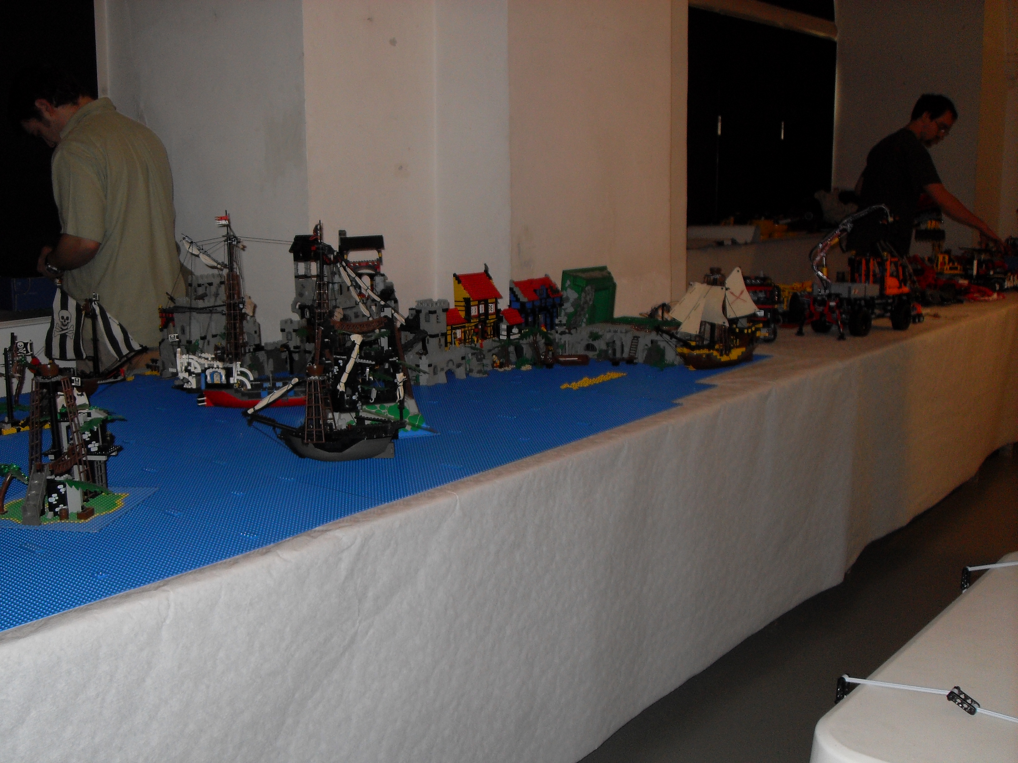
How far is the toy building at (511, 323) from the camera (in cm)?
309.1
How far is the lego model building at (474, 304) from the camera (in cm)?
307.0
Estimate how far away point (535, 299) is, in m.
3.220
